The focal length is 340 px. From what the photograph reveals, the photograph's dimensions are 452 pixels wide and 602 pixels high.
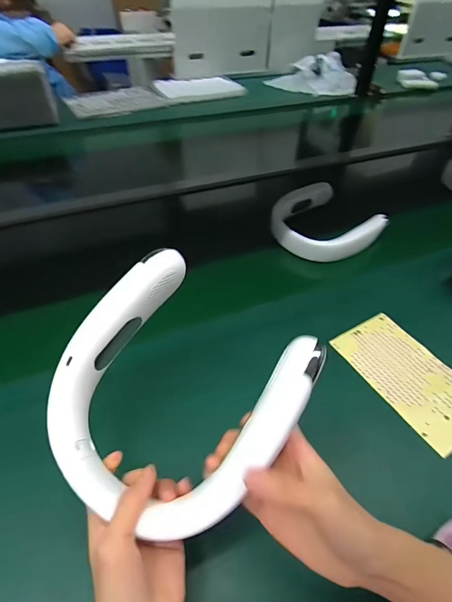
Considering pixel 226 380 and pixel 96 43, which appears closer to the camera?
pixel 226 380

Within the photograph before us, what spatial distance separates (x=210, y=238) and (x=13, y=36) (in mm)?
1215

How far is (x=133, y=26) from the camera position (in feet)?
6.584

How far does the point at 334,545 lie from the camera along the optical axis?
22.3 centimetres

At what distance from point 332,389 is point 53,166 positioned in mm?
1184

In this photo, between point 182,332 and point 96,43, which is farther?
point 96,43

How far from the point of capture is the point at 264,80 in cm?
146.8

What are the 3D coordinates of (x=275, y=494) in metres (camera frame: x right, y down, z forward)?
(0.032, 0.127, 0.221)

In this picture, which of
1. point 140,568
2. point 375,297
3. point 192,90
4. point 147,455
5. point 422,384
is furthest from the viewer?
point 192,90

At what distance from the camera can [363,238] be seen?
63.9 centimetres

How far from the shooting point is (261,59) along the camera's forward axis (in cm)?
149.0

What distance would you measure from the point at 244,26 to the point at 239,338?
4.746 ft

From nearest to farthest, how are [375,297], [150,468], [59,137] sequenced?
[150,468]
[375,297]
[59,137]

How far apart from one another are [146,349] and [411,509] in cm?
41.7

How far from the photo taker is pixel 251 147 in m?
1.872

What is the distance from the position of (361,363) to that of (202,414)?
0.832 ft

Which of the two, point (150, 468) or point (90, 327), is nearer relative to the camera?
point (150, 468)

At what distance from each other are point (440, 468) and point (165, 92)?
4.908 ft

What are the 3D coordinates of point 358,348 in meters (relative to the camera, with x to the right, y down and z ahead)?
(0.194, 0.069, 0.495)

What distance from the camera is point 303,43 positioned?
1.492 m

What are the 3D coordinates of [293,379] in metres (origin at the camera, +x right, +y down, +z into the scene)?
(0.049, 0.057, 0.245)

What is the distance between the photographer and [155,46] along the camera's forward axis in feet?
4.661

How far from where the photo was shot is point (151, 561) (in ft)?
0.828
